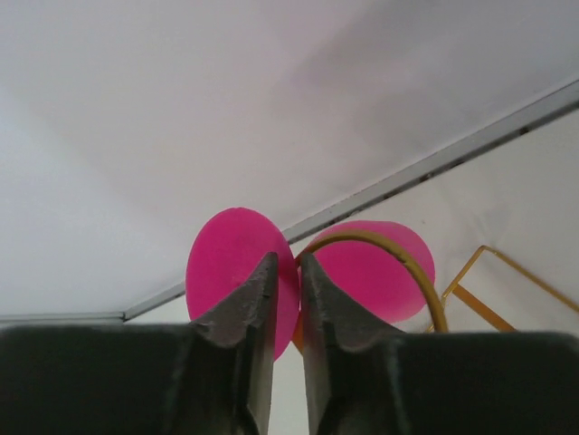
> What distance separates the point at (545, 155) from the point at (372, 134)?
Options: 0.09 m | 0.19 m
0.19 m
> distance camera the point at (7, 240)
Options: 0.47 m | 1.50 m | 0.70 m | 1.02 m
0.47 m
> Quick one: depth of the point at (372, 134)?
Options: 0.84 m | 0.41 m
0.41 m
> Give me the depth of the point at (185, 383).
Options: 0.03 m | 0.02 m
0.03 m
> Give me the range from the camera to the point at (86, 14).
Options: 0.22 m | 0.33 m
0.22 m
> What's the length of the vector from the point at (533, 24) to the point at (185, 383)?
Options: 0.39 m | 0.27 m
0.39 m
